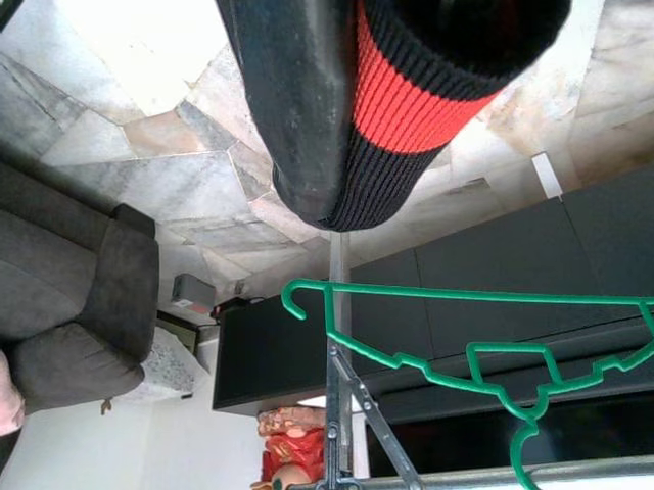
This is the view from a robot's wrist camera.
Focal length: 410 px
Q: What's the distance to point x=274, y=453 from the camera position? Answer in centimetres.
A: Estimated at 131.1 cm.
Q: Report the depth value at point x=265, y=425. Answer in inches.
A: 51.0 in, roughly.
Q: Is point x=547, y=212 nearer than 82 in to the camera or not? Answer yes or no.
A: yes
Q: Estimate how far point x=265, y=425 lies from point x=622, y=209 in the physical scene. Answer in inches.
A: Straight line: 44.6 in.
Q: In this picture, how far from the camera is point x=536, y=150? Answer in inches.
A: 43.2 in or so.
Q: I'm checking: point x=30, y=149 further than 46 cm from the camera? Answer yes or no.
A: yes
